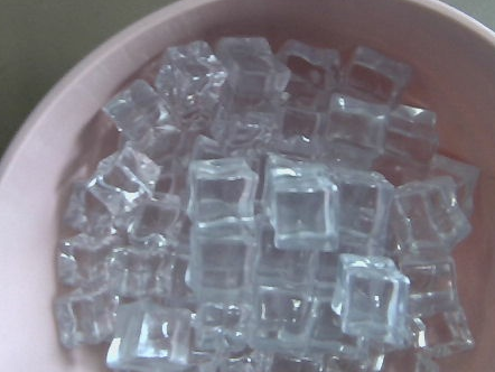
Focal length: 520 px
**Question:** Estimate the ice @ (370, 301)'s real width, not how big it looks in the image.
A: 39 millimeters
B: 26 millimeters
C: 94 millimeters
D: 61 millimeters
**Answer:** B

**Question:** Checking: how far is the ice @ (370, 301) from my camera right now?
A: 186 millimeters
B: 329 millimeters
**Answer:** A

